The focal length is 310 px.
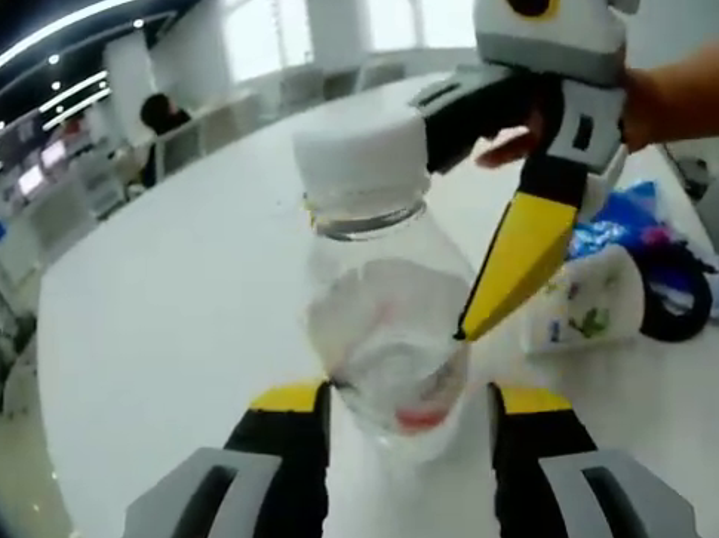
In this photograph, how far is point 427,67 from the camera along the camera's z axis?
7.402ft

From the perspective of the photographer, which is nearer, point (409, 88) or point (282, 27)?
point (409, 88)

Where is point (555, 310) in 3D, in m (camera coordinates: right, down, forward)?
(0.116, 0.027, 0.161)

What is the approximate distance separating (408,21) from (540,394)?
294.6 centimetres

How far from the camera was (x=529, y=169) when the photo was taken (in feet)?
0.320

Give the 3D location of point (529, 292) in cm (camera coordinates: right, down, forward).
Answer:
(5.8, 0.9, 9.6)

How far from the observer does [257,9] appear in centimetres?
267.1

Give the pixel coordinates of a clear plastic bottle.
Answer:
(381,303)

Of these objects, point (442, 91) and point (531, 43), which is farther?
point (442, 91)

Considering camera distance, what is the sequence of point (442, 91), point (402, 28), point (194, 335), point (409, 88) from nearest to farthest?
point (442, 91)
point (194, 335)
point (409, 88)
point (402, 28)

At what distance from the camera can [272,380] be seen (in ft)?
0.726

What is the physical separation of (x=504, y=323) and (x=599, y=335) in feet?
0.252

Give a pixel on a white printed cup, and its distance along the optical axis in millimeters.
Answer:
(587, 304), 153 millimeters

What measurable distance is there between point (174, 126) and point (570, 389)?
2.053 metres

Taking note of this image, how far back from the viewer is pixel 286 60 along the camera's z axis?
2949 millimetres

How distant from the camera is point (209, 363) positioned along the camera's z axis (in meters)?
0.242

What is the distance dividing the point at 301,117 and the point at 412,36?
1.946 meters

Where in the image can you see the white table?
(172,332)

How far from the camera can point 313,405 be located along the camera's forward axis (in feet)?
0.307

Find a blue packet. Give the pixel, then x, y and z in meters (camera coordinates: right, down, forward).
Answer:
(630, 215), at (0.246, -0.046, 0.205)

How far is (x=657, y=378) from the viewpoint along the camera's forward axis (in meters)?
0.138
